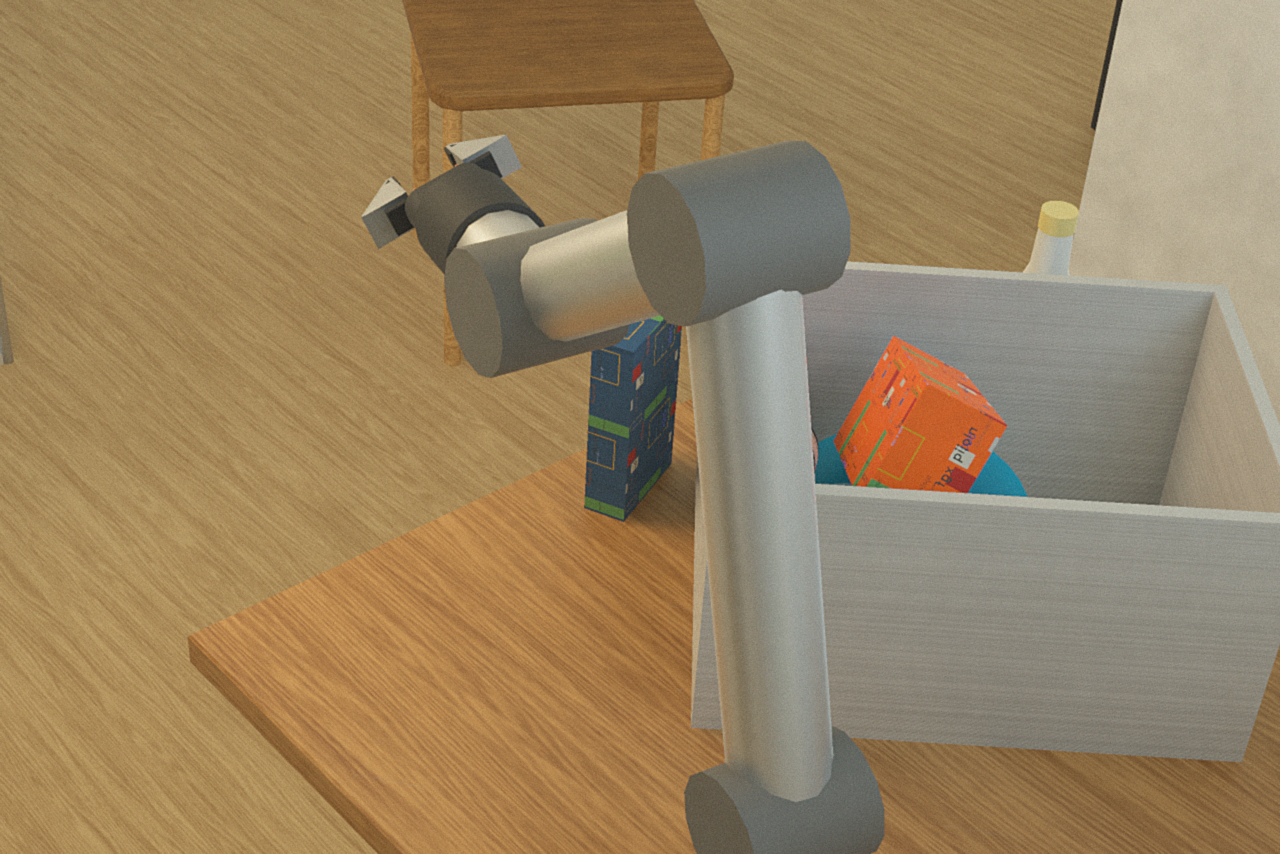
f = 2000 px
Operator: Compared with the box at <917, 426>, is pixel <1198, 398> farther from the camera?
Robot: Yes
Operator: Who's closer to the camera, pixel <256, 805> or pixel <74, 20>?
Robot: pixel <256, 805>
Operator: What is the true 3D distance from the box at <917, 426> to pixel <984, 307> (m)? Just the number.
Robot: 0.24
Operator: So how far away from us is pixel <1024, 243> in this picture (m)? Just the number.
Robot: 3.43
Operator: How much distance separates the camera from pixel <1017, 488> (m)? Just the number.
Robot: 1.53
